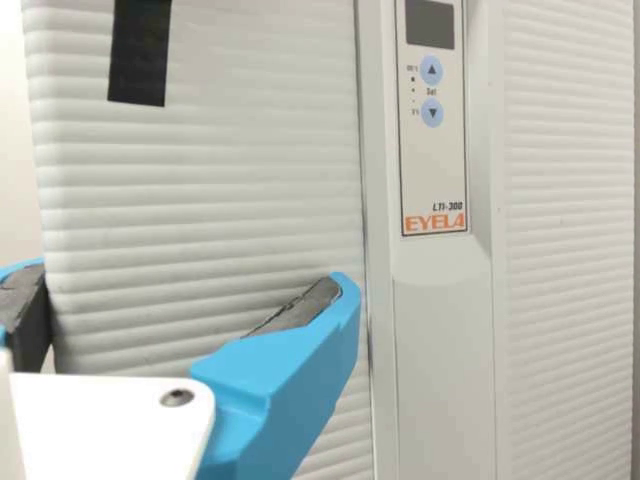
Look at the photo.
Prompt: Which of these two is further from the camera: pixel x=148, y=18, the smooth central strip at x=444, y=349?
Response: the smooth central strip at x=444, y=349

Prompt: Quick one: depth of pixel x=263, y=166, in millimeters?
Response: 140 mm

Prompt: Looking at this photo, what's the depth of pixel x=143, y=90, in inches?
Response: 4.9 in

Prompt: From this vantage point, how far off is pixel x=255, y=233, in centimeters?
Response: 14.0 cm

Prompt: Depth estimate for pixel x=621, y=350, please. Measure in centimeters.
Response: 21.8 cm

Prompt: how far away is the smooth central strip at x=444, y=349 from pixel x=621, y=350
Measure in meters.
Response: 0.108 m

